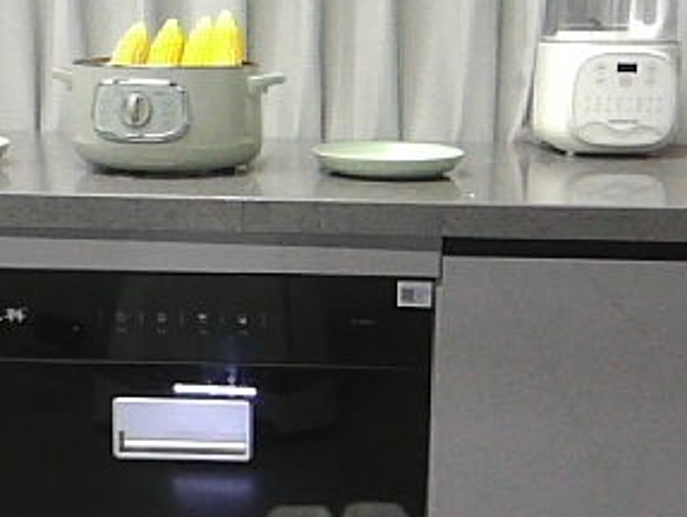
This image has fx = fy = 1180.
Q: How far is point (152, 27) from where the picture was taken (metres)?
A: 1.91 m
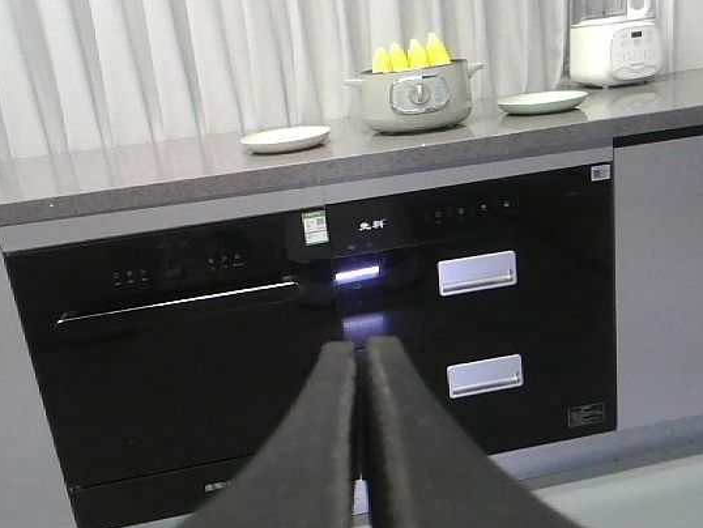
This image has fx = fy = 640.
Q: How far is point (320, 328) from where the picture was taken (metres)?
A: 1.33 m
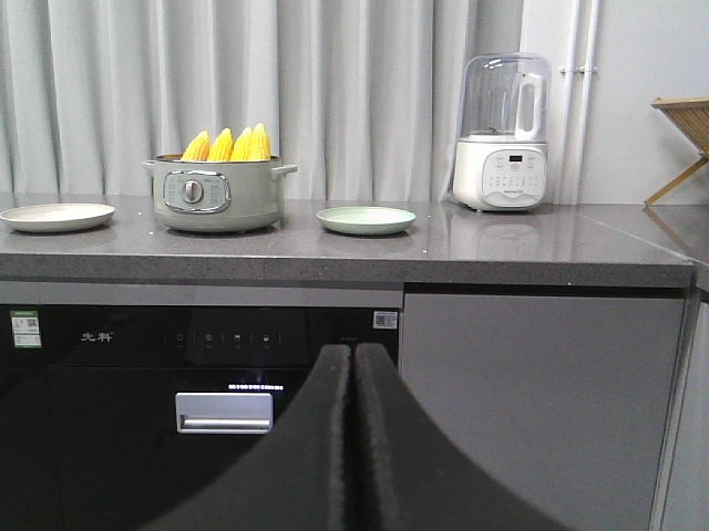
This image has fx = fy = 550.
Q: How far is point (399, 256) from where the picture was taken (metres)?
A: 0.90 m
